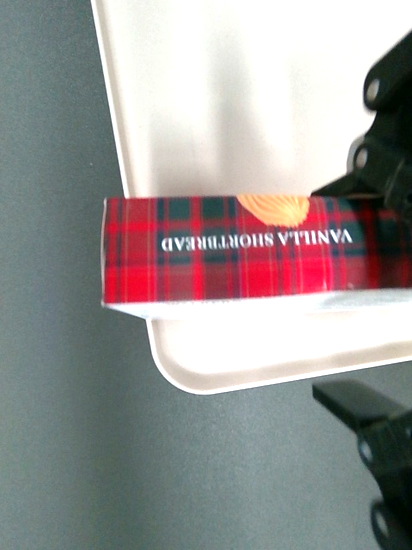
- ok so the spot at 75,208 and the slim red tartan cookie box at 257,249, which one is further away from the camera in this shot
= spot at 75,208
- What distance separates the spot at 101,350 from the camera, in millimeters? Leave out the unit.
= 227
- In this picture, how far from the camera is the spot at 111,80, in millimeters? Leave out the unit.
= 220
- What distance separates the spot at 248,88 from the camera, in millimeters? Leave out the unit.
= 222
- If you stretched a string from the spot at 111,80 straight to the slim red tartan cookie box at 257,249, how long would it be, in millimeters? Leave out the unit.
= 176
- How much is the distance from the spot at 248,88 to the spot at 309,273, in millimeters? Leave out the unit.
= 160
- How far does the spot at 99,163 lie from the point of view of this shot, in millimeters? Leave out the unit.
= 224
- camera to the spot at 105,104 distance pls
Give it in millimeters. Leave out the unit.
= 223
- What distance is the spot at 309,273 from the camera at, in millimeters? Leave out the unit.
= 121
